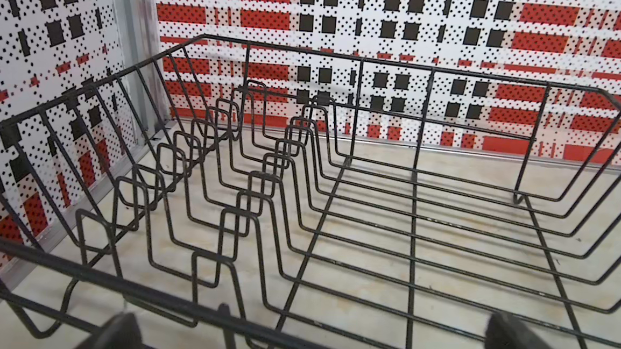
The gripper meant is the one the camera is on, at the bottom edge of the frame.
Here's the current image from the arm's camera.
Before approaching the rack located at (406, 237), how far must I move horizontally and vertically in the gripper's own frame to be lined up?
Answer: The gripper should go 9.2 cm to the right and 15.0 cm down.
